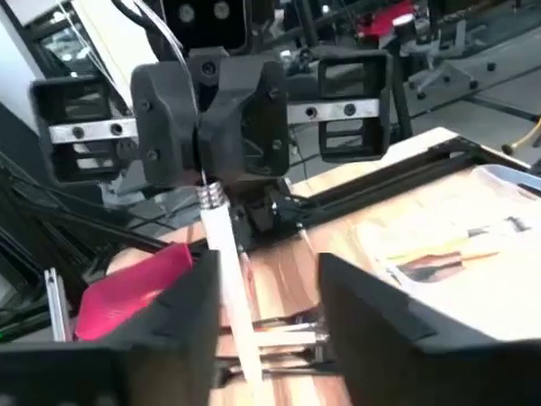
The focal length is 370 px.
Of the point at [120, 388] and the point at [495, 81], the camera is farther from the point at [495, 81].
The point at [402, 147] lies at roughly 0.76 m from the camera.
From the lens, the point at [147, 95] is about 0.16 m away.
